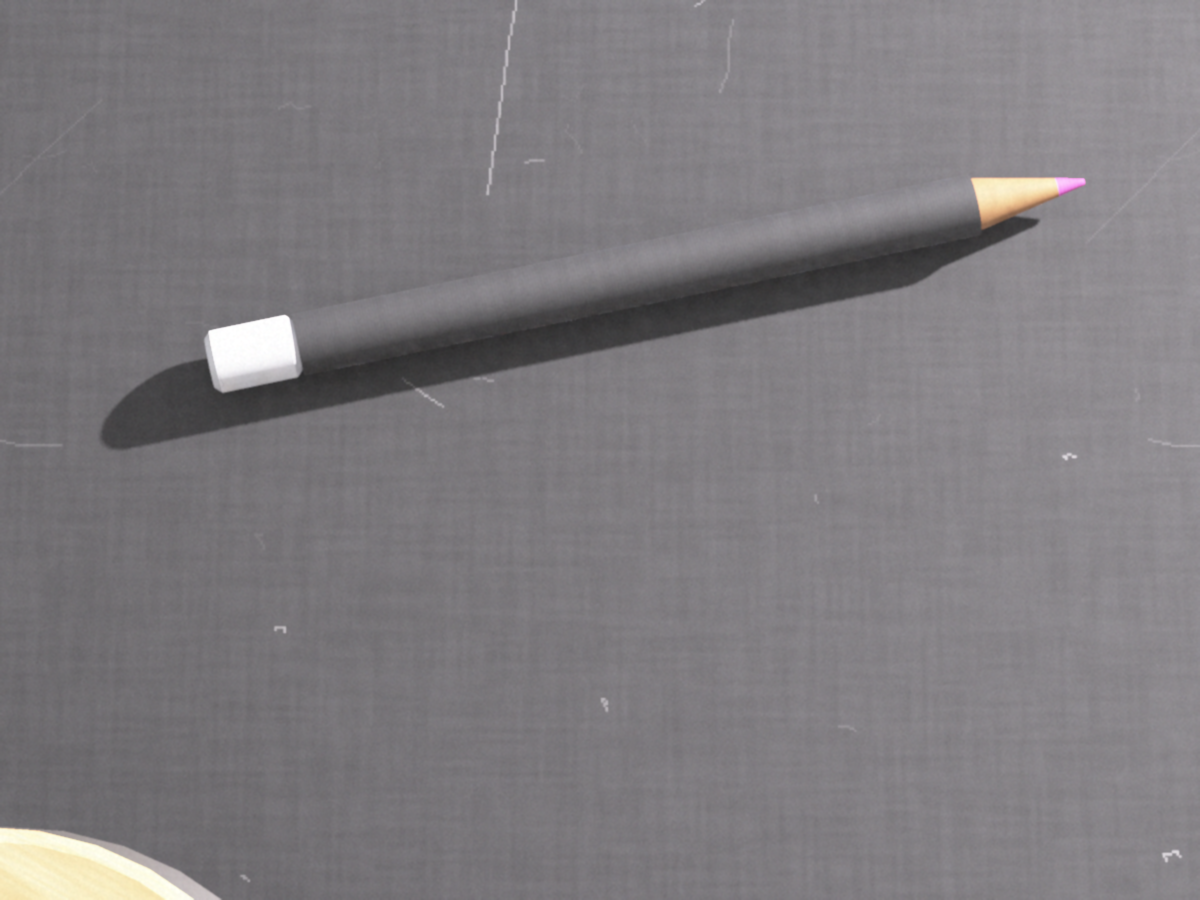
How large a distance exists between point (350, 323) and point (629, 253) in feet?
0.143

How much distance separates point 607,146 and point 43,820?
13.5cm

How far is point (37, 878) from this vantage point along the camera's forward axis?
504mm

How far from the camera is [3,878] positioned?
1.655ft

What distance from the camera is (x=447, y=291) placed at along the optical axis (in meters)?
0.641

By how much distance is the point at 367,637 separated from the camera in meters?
0.635

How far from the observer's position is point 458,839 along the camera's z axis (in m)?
0.627

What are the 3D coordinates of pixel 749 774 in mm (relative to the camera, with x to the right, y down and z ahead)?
(22, 48, 629)

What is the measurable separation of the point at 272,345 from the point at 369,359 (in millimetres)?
15

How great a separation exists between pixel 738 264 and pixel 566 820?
0.290 ft

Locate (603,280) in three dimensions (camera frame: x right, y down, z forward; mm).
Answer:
(1, -26, 641)

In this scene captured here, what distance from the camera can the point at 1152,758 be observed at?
63.0 cm

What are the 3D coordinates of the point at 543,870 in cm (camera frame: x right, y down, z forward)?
(-0.8, 6.2, 62.5)

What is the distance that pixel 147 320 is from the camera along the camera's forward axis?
649 mm

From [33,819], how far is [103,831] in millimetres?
11

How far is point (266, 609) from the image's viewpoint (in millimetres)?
636

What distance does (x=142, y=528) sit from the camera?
640mm
